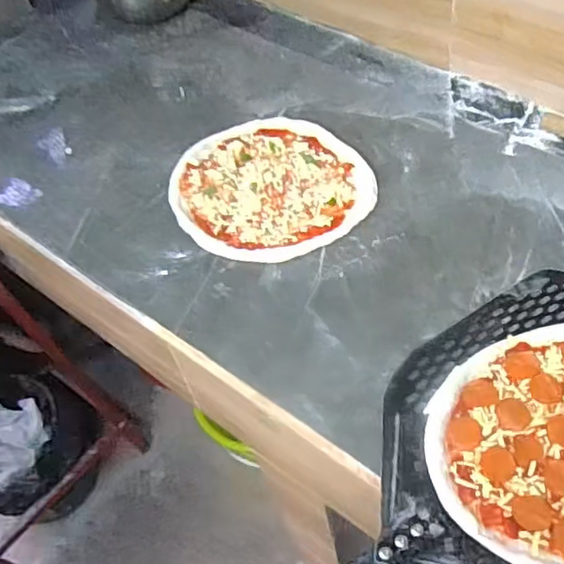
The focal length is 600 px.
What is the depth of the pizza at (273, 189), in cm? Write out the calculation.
Edge pixels: (168, 189), (378, 189)
Actual span ≈ 33.0 cm
Span in the image = 378 − 168 = 210 px
Depth = focal length × actual span ÷ span in the image = 600 × 33.0 ÷ 210 = 94.3 cm
